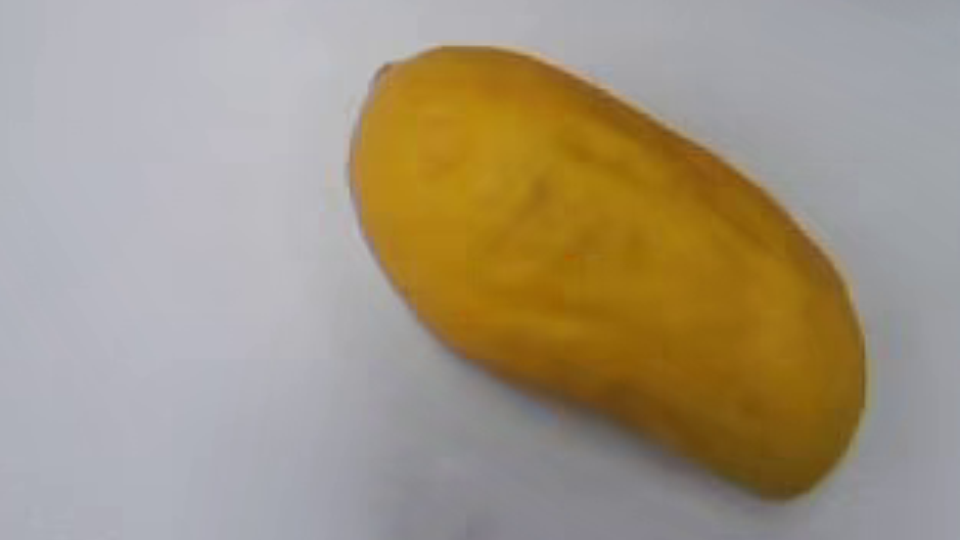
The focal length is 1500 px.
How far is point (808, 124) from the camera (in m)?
0.339
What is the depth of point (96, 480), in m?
0.349
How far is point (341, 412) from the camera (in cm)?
34.6
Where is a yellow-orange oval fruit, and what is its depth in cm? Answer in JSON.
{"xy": [568, 240], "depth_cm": 29.2}
